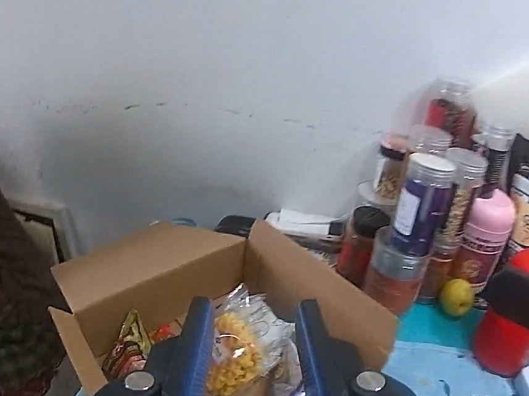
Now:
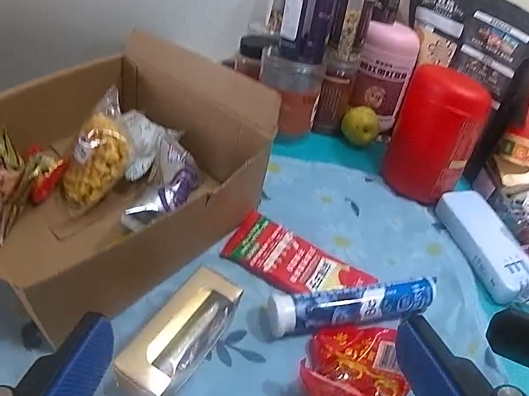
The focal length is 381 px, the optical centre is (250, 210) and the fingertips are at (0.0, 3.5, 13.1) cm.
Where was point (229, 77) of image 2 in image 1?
[350, 289]
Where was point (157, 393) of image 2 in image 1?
out of view
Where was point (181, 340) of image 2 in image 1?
out of view
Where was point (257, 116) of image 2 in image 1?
[376, 332]
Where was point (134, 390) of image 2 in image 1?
out of view
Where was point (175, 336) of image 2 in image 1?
out of view
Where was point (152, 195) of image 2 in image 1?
out of view
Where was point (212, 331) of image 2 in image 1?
out of view
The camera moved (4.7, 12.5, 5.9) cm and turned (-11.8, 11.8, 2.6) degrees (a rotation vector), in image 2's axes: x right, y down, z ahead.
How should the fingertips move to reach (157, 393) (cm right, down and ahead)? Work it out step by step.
In image 1: out of view, so can't triangulate
Depth by eye ≈ 19.7 cm
Right of the camera ≈ -5.4 cm
Down from the camera ≈ 10.6 cm
From the fingertips = (right, down, depth) − fingertips = (-5.4, 10.6, 19.7) − (0.0, 3.5, 13.1) = (-5.4, 7.1, 6.6) cm
Is that point where the fingertips would close? no
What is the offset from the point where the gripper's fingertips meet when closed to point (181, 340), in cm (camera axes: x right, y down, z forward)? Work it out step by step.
In image 1: out of view, so can't triangulate
Depth by eye ≈ 22.7 cm
Right of the camera ≈ -4.4 cm
Down from the camera ≈ 8.2 cm
From the fingertips = (right, down, depth) − fingertips = (-4.4, 8.2, 22.7) − (0.0, 3.5, 13.1) = (-4.4, 4.7, 9.6) cm
Is that point where the fingertips would close? no
